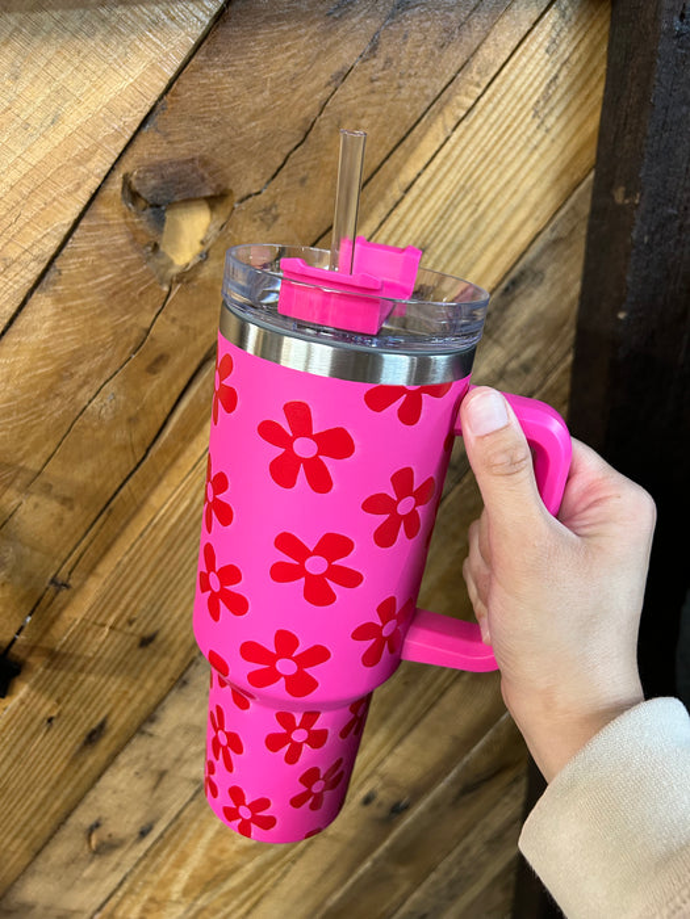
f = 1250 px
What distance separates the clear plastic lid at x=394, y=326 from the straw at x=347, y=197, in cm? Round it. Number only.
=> 5
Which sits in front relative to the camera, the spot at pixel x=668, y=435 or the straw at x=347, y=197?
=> straw at x=347, y=197
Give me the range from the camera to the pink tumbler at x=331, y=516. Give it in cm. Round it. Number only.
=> 48
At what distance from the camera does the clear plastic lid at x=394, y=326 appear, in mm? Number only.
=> 497
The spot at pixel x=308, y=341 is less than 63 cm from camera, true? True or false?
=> True
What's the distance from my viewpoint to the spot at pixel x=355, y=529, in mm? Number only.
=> 483
